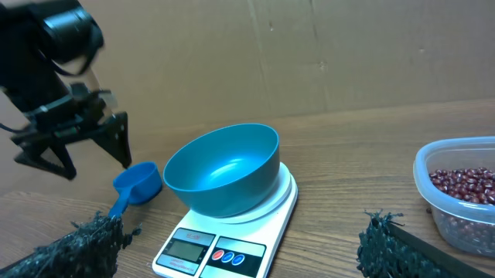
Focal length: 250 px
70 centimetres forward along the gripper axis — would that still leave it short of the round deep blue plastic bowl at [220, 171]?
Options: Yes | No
No
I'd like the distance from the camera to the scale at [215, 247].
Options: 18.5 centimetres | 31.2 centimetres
31.2 centimetres
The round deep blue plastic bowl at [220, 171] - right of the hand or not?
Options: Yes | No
No
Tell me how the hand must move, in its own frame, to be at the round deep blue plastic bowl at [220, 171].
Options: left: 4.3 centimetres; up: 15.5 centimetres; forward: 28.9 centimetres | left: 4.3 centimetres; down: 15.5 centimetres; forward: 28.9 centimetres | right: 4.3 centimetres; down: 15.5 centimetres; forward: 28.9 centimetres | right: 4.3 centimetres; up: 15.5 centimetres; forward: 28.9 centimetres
left: 4.3 centimetres; down: 15.5 centimetres; forward: 28.9 centimetres
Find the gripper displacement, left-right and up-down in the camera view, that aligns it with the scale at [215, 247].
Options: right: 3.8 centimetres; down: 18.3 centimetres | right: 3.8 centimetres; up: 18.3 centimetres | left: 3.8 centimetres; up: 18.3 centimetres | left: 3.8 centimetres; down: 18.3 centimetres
left: 3.8 centimetres; down: 18.3 centimetres
